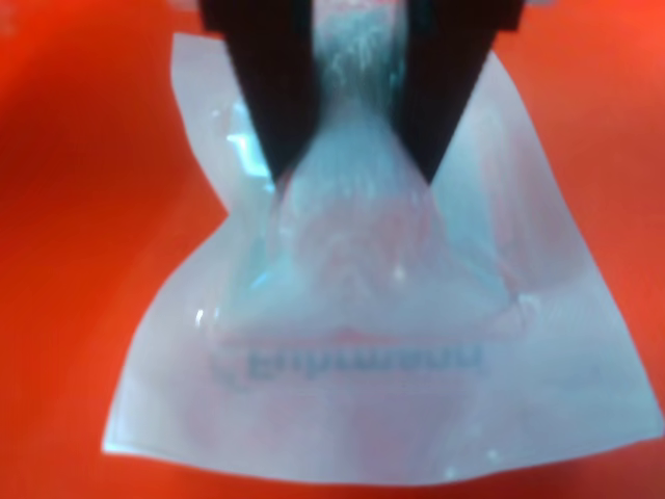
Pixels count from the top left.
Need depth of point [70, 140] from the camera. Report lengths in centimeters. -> 17.7
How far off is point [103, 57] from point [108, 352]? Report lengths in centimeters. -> 10.7
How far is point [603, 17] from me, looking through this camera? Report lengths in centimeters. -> 19.9
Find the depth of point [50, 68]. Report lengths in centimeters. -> 19.8
